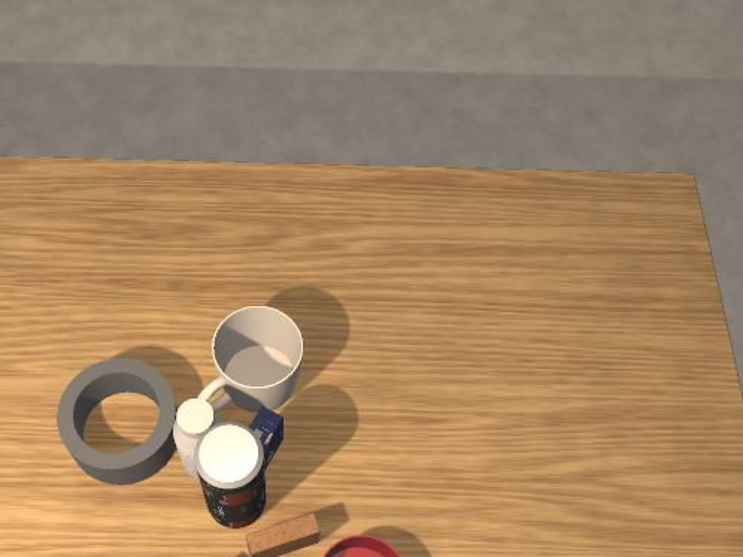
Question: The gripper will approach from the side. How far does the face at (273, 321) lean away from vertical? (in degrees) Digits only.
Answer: 3

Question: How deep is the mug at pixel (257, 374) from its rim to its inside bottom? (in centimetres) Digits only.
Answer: 7.1

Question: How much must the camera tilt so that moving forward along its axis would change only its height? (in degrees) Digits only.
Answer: 30

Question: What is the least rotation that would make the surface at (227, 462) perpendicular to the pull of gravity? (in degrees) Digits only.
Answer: 0

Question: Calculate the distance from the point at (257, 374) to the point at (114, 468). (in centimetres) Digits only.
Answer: 16.6

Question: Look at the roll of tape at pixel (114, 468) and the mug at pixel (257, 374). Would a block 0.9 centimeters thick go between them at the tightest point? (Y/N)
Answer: Y

